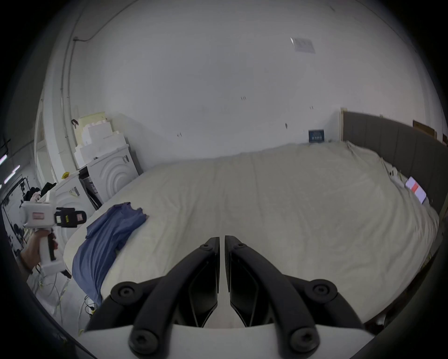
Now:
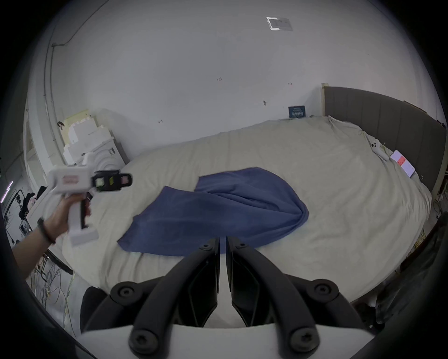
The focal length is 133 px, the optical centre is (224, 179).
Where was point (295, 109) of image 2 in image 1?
[315, 133]
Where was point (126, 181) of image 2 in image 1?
moved
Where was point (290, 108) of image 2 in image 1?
[310, 132]
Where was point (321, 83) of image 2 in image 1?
[340, 108]
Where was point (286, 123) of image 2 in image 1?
[307, 148]
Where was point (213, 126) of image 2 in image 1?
[233, 145]
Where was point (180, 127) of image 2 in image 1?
[199, 143]
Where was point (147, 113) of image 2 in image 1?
[166, 125]
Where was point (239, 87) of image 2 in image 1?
[262, 107]
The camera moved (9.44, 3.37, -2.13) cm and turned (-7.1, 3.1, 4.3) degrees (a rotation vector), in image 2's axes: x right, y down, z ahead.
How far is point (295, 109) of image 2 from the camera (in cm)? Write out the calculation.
In image 1: (315, 133)
Lens distortion: too large to triangulate
Estimated depth ≈ 101.0 cm
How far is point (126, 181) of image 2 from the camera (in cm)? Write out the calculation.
In image 1: it moved, so can't triangulate
Estimated depth ≈ 28.4 cm
